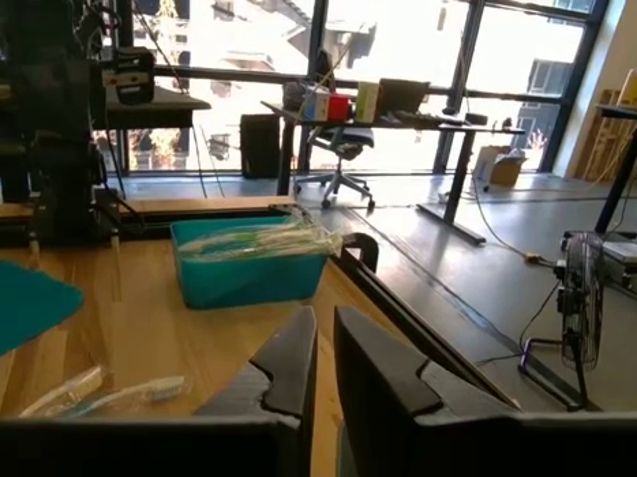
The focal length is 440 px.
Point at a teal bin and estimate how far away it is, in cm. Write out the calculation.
Pixel: (266, 280)
Endpoints: (177, 266), (319, 254)
Size in the image = sqrt((319 - 177)^2 + (266 - 254)^2) = 143 px
Actual size: about 16.8 cm
Distance from the camera = focal length * actual size / size in the image = 440 * 16.8 / 143 = 51.7 cm
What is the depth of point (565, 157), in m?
4.749
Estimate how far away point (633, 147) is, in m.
2.759
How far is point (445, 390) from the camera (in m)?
0.064
